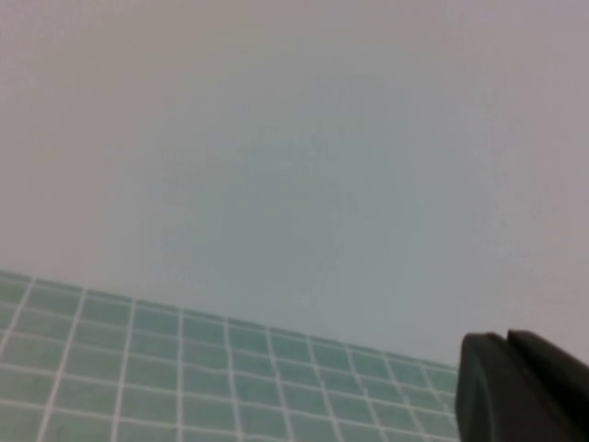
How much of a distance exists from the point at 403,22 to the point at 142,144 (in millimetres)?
265

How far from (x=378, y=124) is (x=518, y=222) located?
209mm

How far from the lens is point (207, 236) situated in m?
0.566

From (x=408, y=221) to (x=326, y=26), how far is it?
0.220 m

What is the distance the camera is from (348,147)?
1.804 feet

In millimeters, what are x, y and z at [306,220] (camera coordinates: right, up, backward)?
(16, 8, -576)

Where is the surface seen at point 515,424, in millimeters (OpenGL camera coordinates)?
(30, -27, -76)

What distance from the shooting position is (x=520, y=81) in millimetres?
554

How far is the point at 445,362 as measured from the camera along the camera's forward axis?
686 millimetres

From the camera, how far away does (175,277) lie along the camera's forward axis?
0.582m

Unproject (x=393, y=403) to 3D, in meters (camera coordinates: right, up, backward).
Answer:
(0.105, -0.181, -0.574)

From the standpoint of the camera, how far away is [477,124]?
22.24 inches

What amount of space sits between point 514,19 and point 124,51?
36.0 centimetres

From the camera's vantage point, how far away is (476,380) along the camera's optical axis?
99mm

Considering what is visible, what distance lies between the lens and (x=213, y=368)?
53.5 cm

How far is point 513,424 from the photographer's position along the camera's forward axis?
7.6 centimetres

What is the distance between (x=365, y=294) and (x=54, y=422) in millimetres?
342

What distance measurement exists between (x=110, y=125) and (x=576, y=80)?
460mm
